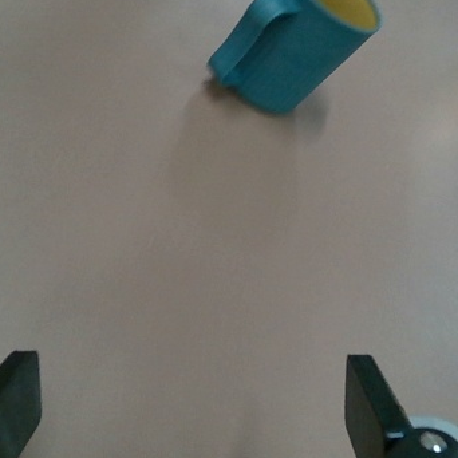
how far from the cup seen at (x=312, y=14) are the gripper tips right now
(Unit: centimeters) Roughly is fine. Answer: 23 centimeters
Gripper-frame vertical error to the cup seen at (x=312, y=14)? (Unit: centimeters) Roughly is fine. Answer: up: 14 centimeters
